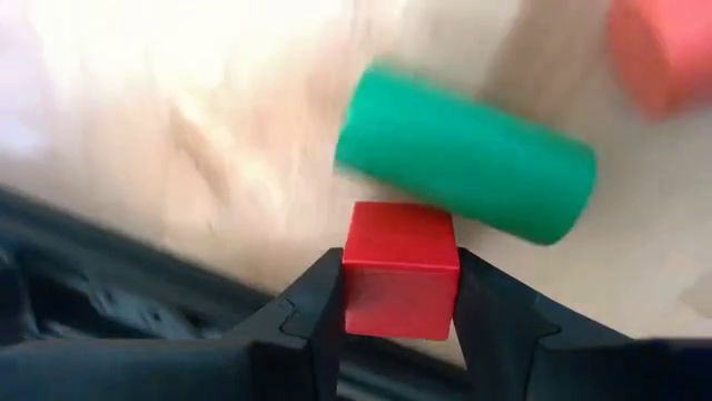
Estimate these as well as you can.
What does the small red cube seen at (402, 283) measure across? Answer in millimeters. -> Around 28 mm
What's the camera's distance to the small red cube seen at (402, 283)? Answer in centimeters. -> Around 9.1 cm
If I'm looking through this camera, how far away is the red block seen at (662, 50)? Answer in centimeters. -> Around 7.2 cm
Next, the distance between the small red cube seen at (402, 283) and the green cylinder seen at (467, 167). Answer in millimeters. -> Around 33 mm
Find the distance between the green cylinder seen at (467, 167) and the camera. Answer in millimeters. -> Around 83 mm
